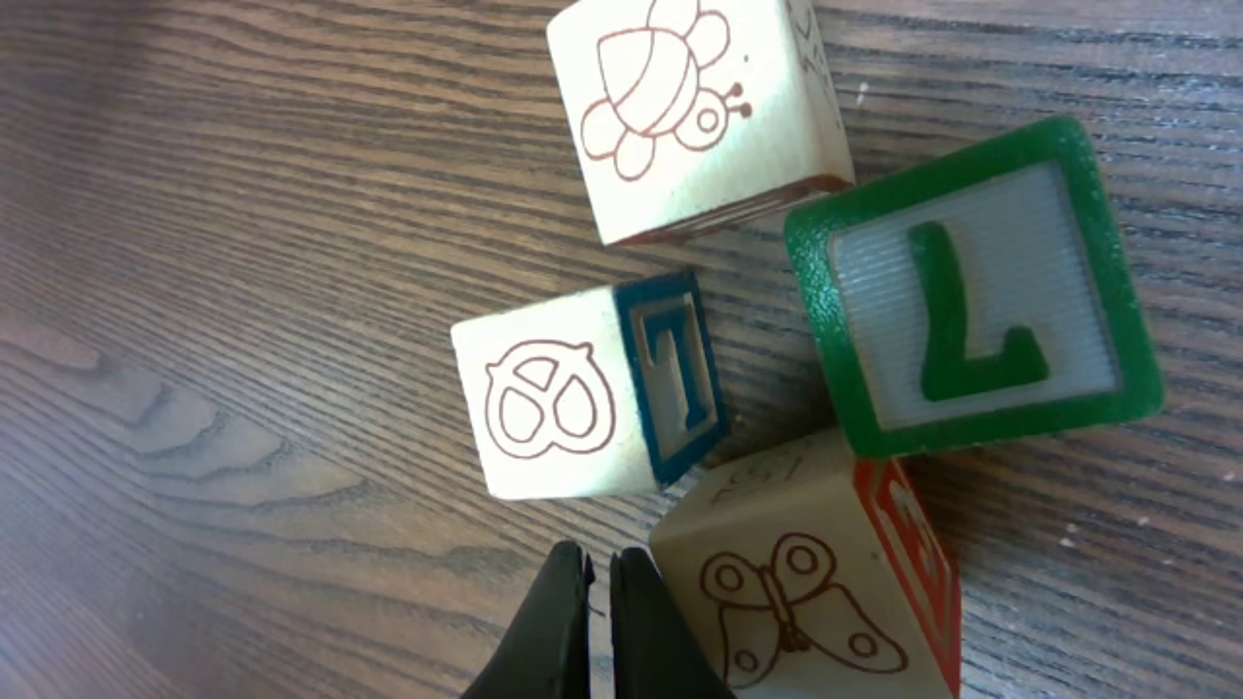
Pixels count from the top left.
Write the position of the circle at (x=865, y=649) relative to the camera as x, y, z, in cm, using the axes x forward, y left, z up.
7.5, -3.0, -3.6
